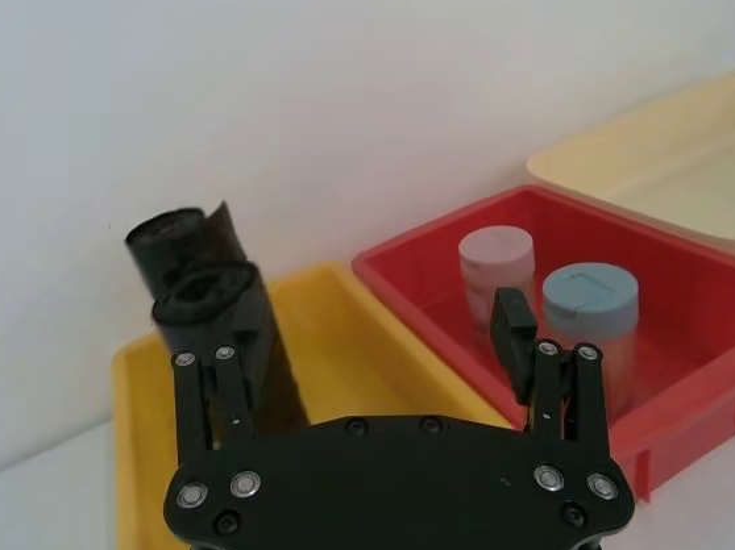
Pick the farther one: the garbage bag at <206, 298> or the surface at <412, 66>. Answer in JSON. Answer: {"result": "surface at <412, 66>"}
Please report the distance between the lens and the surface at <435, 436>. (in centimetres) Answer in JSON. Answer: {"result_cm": 11.2}
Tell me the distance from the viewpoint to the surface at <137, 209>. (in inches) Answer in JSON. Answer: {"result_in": 14.3}
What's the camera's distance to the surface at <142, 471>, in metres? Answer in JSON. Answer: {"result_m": 0.280}
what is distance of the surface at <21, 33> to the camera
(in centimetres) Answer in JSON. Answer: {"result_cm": 29.8}
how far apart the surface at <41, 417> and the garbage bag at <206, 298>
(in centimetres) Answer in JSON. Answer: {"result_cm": 27.0}
